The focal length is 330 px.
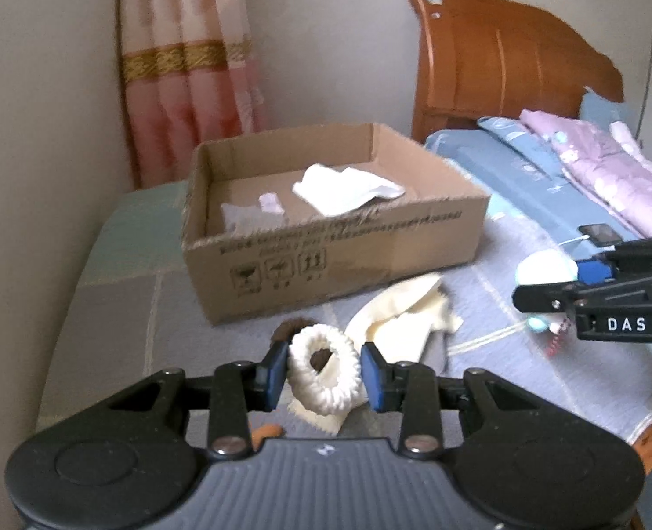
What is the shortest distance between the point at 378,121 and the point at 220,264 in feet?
3.845

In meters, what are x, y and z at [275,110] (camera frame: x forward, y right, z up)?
(1.047, -0.177, 0.540)

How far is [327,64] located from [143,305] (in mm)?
1064

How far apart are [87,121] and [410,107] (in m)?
1.163

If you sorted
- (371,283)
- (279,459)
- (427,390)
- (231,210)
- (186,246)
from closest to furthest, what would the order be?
(279,459) → (427,390) → (186,246) → (371,283) → (231,210)

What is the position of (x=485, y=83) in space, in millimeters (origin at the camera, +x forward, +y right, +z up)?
(1010, 611, 700)

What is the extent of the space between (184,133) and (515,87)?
4.111 ft

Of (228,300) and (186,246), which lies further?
(228,300)

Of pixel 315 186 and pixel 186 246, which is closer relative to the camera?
pixel 186 246

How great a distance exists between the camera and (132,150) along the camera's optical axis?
0.608m

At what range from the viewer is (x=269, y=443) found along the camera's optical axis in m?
0.059

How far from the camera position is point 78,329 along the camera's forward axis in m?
0.233

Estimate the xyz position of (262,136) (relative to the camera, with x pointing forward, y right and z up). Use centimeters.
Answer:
(40.4, -8.4, 16.9)

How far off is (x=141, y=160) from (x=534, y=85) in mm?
1502

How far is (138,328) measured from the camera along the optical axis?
239 mm

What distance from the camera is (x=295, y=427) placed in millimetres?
185

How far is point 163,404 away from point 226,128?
0.723 m

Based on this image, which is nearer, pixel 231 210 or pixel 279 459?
pixel 279 459

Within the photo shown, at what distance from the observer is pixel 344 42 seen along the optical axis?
3.170ft

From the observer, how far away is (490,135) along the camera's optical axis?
1064 millimetres

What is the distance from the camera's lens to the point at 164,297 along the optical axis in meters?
0.268

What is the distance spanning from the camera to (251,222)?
294mm

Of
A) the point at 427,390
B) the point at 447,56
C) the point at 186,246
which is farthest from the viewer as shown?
the point at 447,56
